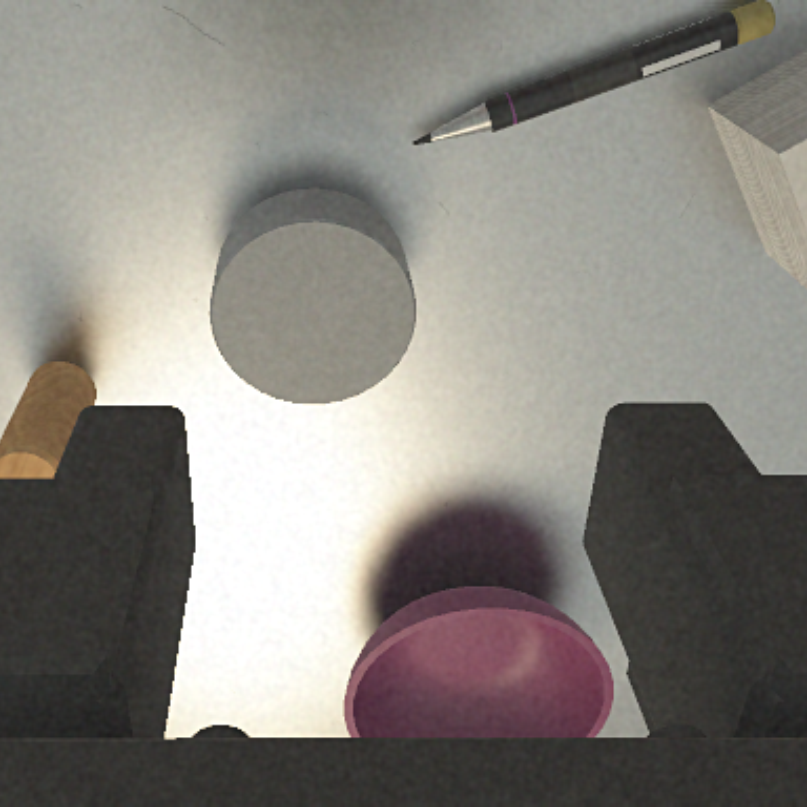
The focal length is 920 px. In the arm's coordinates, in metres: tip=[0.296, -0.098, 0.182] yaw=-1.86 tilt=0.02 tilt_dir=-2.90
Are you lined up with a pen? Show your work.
Pen: at (612, 72)
Going straight down, the gripper lands at: (344, 153)
Offset right in the picture ≈ 0.063 m
Offset up in the picture ≈ 0.021 m
Picture right, in the arm's axes = (cos(yaw), sin(yaw)) = (cos(-1.86), sin(-1.86)) = (-0.285, -0.958)
Picture up, in the arm's axes = (-sin(yaw), cos(yaw)) = (0.958, -0.285)
Move = offset right · picture right + offset up · picture up = 0.063 · (-0.285, -0.958) + 0.021 · (0.958, -0.285) = (0.002, -0.066) m
Target = tip + move = (0.296, -0.098) + (0.002, -0.066) = (0.298, -0.164) m
Distance to move = √(0.002² + (-0.066)²) = 0.066 m
Lined up (within 0.02 m)? 0.066 ≥ 0.02, so no
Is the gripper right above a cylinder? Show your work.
Cylinder: at (312, 297)
Going straight down, the gripper lands at: (344, 153)
Offset right in the picture ≈ -0.009 m
Offset up in the picture ≈ -0.030 m
Picture right, in the arm's axes = (cos(yaw), sin(yaw)) = (cos(-1.86), sin(-1.86)) = (-0.285, -0.958)
Picture up, in the arm's axes = (-sin(yaw), cos(yaw)) = (0.958, -0.285)
Move = offset right · picture right + offset up · picture up = -0.009 · (-0.285, -0.958) + (-0.030) · (0.958, -0.285) = (-0.026, 0.017) m
Target = tip + move = (0.296, -0.098) + (-0.026, 0.017) = (0.270, -0.081) m
Distance to move = √((-0.026)² + 0.017²) = 0.031 m
Lined up (within 0.02 m)? 0.031 ≥ 0.02, so no
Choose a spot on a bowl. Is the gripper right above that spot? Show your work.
Bowl: at (478, 671)
Going straight down, the gripper lands at: (344, 153)
Offset right in the picture ≈ 0.051 m
Offset up in the picture ≈ -0.187 m
Picture right, in the arm's axes = (cos(yaw), sin(yaw)) = (cos(-1.86), sin(-1.86)) = (-0.285, -0.958)
Picture up, in the arm's axes = (-sin(yaw), cos(yaw)) = (0.958, -0.285)
Move = offset right · picture right + offset up · picture up = 0.051 · (-0.285, -0.958) + (-0.187) · (0.958, -0.285) = (-0.194, 0.004) m
Target = tip + move = (0.296, -0.098) + (-0.194, 0.004) = (0.102, -0.094) m
Distance to move = √((-0.194)² + 0.004²) = 0.194 m
Lined up (within 0.02 m)? 0.194 ≥ 0.02, so no
